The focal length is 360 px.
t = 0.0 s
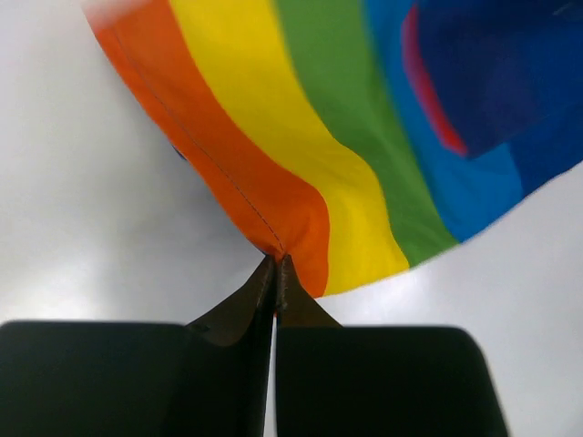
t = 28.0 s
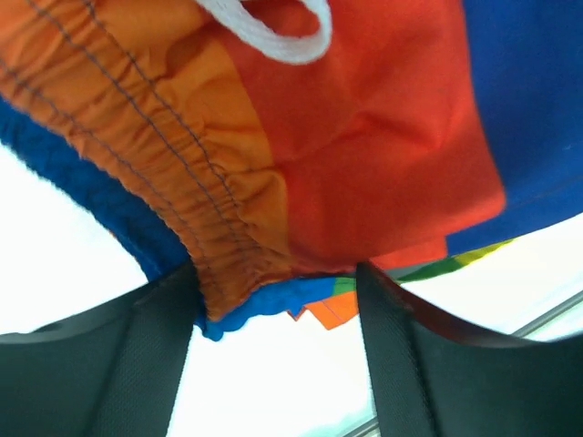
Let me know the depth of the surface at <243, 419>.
27.1 centimetres
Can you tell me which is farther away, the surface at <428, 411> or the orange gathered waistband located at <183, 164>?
the orange gathered waistband located at <183, 164>
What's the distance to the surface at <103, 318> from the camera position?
8.2 centimetres
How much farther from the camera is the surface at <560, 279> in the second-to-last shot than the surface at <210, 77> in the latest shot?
29.1 centimetres
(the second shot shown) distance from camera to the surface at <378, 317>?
10.7 centimetres
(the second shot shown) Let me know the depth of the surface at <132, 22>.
7.6 centimetres
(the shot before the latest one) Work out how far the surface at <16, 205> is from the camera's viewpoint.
20.1 centimetres
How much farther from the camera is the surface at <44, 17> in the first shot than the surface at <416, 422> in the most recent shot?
13.2 centimetres
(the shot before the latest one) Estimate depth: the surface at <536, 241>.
36.4 centimetres
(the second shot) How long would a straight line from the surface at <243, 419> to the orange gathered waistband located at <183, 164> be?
23.9 centimetres
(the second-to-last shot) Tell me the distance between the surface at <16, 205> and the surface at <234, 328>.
19.3 centimetres
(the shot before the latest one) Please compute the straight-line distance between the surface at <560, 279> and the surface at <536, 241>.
6.0 centimetres
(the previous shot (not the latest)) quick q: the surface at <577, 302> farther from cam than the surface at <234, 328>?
yep
